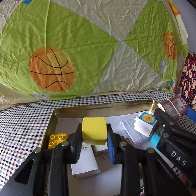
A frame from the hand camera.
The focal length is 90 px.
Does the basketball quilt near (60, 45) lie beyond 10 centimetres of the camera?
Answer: Yes
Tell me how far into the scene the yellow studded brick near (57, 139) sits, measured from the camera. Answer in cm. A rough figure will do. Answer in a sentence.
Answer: In camera coordinates, the yellow studded brick near (57, 139) has a depth of 14 centimetres.
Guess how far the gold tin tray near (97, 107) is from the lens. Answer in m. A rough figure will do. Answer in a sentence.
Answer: The depth of the gold tin tray near (97, 107) is 0.23 metres.
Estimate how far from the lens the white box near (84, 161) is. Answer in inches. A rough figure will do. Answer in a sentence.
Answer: The z-distance from the camera to the white box near (84, 161) is 5 inches.
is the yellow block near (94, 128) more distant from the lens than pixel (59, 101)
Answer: No
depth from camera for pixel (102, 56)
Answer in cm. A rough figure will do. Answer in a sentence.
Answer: The z-distance from the camera to pixel (102, 56) is 28 centimetres.
